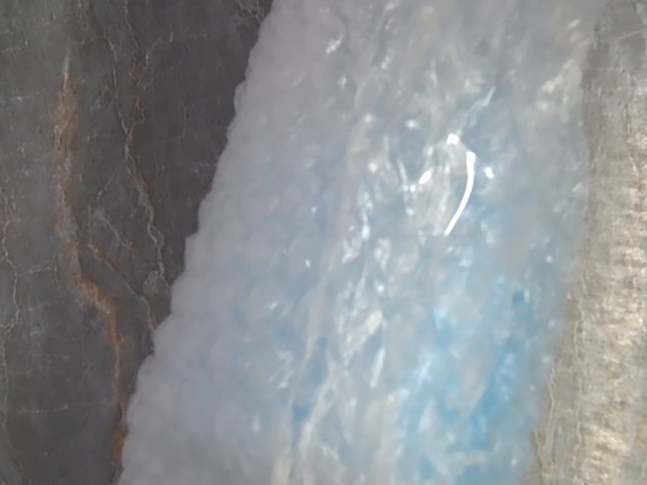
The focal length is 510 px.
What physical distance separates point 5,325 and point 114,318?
0.05m

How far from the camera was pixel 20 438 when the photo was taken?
0.22 meters

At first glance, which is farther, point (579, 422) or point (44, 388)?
point (44, 388)

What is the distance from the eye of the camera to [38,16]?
0.787 ft

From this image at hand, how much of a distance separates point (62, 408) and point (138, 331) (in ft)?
0.15

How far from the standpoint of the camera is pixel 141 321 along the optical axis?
21.6 centimetres

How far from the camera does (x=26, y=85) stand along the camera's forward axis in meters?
0.24

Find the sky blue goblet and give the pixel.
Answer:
(420, 391)

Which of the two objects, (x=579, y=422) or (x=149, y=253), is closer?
(x=579, y=422)

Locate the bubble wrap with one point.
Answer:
(365, 179)

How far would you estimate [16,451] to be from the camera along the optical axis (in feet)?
0.72

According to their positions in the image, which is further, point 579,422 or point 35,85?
point 35,85

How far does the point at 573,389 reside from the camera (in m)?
0.18

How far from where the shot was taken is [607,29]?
0.646 ft

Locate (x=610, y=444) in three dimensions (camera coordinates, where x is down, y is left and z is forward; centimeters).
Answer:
(7.0, -10.6, 18.0)

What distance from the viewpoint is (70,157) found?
230mm

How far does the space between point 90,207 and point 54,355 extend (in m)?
0.06

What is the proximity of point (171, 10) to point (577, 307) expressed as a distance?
203 mm

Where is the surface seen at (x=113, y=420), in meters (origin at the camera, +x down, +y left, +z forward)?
(0.070, 0.087, 0.214)
